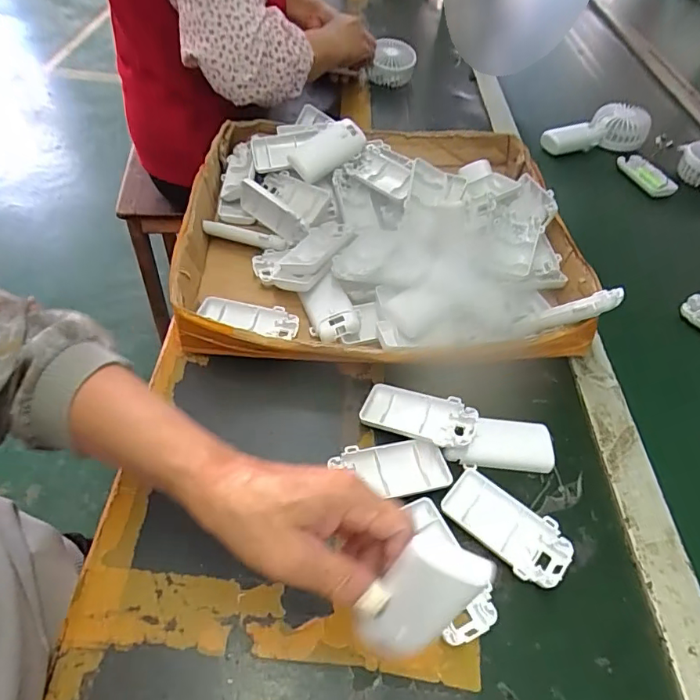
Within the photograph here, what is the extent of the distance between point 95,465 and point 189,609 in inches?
35.52

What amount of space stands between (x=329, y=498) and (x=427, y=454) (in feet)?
0.53

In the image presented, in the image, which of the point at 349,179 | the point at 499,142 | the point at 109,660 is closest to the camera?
the point at 109,660

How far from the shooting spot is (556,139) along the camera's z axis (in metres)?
0.77

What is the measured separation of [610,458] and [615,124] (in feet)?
1.95

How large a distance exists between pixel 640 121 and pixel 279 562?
0.85 metres

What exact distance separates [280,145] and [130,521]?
0.44 m

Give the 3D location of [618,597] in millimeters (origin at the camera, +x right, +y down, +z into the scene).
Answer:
(195, 180, 362)

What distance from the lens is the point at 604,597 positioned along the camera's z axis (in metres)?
0.36

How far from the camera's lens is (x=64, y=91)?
6.583 feet

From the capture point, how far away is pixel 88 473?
110.0cm

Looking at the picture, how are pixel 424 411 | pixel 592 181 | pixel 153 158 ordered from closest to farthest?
pixel 424 411
pixel 592 181
pixel 153 158

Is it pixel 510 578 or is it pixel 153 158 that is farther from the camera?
pixel 153 158

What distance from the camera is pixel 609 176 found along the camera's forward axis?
75.3 cm

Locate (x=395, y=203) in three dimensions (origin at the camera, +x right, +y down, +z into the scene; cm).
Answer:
(5.3, -17.0, 57.7)

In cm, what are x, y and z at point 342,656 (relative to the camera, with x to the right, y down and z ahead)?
(-0.5, 19.9, 32.4)

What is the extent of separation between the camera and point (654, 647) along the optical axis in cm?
34.2

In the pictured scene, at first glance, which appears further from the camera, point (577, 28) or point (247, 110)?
point (577, 28)

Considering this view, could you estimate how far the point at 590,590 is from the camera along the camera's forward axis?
364 millimetres

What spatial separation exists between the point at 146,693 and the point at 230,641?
0.05 meters

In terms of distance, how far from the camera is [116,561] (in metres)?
0.35

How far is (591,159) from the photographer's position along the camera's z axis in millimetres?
776

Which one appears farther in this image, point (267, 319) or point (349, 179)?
point (349, 179)
